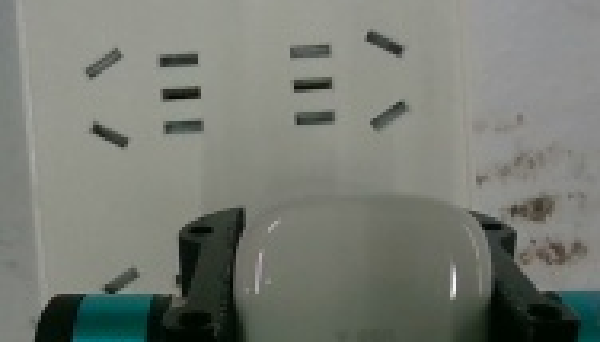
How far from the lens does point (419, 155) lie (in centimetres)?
13.5

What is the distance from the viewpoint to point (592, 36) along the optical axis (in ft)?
0.546

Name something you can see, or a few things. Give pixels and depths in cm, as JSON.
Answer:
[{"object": "power strip", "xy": [237, 36], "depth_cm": 13.4}]

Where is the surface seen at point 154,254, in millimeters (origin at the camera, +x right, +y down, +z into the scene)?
(-28, 16, 132)

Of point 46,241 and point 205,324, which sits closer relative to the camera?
point 205,324

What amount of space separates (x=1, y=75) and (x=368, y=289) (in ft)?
0.383

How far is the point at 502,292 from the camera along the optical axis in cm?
8.2

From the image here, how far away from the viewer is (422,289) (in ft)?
0.263

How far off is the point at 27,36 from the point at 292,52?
0.051 metres

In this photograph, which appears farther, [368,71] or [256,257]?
[368,71]

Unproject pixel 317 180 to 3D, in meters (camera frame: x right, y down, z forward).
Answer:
(0.003, 0.002, 0.134)

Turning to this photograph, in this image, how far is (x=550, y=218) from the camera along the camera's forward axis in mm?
165

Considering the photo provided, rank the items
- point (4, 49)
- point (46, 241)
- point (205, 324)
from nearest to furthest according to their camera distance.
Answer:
point (205, 324)
point (46, 241)
point (4, 49)

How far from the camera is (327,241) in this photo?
0.262ft

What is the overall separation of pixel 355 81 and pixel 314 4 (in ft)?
0.054

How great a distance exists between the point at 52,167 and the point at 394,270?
7.9 centimetres

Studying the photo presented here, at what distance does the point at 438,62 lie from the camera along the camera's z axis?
13.6cm

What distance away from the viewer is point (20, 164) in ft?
0.522
